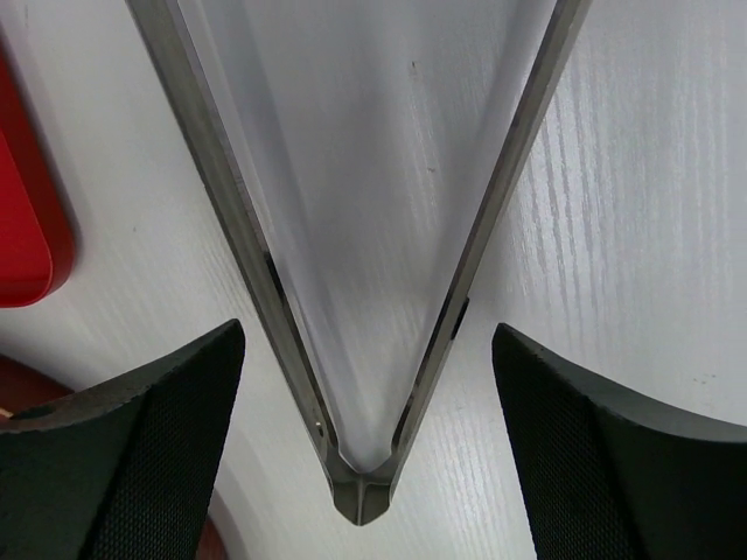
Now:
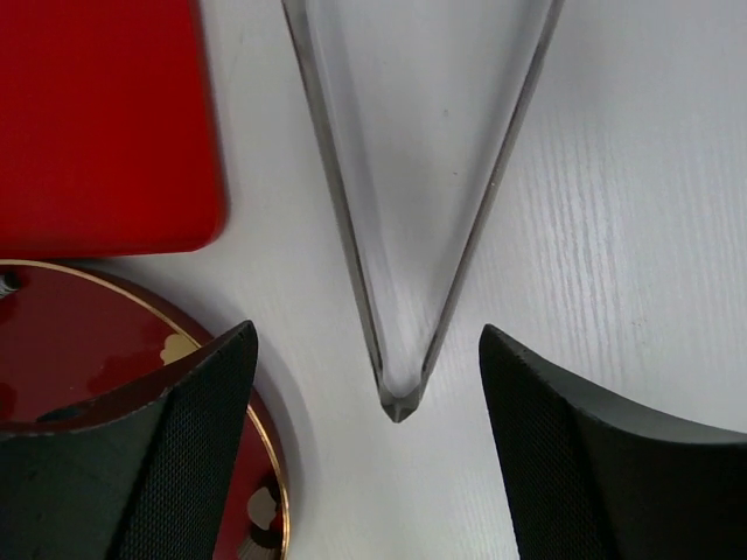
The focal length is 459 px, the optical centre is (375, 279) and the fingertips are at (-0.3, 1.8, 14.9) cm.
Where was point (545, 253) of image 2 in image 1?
[574, 289]
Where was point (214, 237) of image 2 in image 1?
[60, 279]
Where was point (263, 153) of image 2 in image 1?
[112, 146]
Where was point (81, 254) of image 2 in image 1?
out of view
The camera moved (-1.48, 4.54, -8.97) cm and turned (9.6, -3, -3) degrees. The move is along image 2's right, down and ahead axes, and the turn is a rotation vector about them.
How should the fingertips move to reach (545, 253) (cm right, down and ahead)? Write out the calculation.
Match in image 1: (574, 289)
Lens distortion: small
Corrected for the turn = (574, 289) rotated by (-9.6, 3, 3) degrees = (605, 380)
Shift in y = 380 - 253 = 127 px
Pixels from centre = 380 - 279 = 101 px
Depth = (focal length * move down - pixels from centre * move ahead) / shift = (459 * 4.54 - 101 * (-8.97)) / 127 = (2083.86 - (-905.97)) / 127 = 2989.83 / 127 = 23.5 cm
Right of the camera = (x - centre x) * depth / focal length = (545 - 375) * 23.5 / 459 = 8.7 cm
Down from the camera = (y - centre y) * depth / focal length = (253 - 279) * 23.5 / 459 = -1.3 cm
Offset = (right, down, depth) - fingertips = (8.7, -1.3, 23.5) - (-0.3, 1.8, 14.9) = (9.0, -3.1, 8.6) cm
Would closing now pinch that exact spot? no
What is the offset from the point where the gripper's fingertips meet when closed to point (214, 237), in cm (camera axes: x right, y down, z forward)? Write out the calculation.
Match in image 1: (60, 279)
Lens distortion: small
Corrected for the turn = (60, 279) rotated by (-9.6, 3, 3) degrees = (89, 340)
Shift in x = 89 - 214 = -125 px
Pixels from centre = 89 - 375 = -286 px
Depth = (focal length * move right - pixels from centre * move ahead) / shift = (459 * (-1.48) - (-286) * (-8.97)) / (-125) = (-679.32 - 2565.42) / (-125) = -3244.74 / (-125) = 26.0 cm
Right of the camera = (x - centre x) * depth / focal length = (214 - 375) * 26.0 / 459 = -9.1 cm
Down from the camera = (y - centre y) * depth / focal length = (237 - 279) * 26.0 / 459 = -2.4 cm
Offset = (right, down, depth) - fingertips = (-9.1, -2.4, 26.0) - (-0.3, 1.8, 14.9) = (-8.8, -4.2, 11.1) cm
Would closing now pinch that exact spot? no
